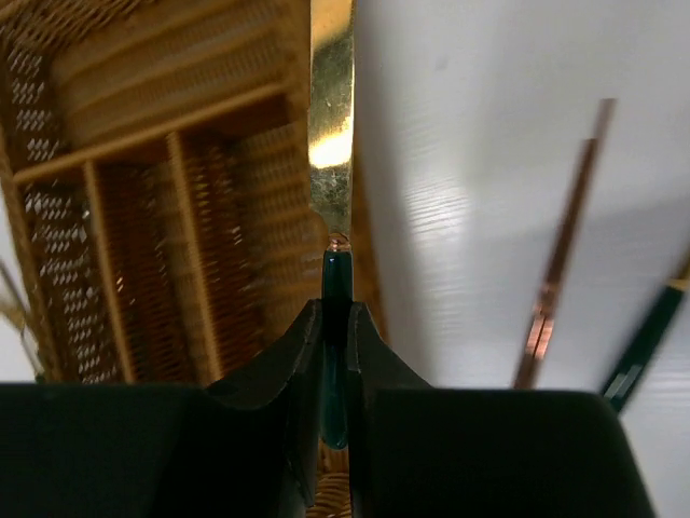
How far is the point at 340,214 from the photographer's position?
0.128 meters

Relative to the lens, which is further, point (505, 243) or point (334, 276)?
point (505, 243)

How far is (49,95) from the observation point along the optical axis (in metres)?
0.355

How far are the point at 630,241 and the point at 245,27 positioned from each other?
0.267 meters

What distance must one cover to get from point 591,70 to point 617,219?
0.255ft

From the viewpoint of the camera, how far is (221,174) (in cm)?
28.6

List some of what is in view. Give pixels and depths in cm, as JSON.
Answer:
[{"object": "gold-bladed knife", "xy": [331, 130], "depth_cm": 12.0}]

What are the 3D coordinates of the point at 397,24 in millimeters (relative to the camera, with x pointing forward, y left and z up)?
(250, -25, 138)

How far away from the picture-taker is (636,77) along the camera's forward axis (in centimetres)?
20.7

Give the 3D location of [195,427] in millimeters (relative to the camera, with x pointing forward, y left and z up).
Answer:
(35, 13, -14)

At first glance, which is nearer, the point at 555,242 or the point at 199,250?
the point at 555,242

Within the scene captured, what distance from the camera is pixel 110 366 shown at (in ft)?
1.248

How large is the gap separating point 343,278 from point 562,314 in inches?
6.40

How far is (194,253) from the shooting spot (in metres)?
0.263

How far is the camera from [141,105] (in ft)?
1.073

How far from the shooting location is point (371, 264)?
26.4cm

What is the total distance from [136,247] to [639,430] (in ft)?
1.145

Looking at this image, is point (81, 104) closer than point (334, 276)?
No
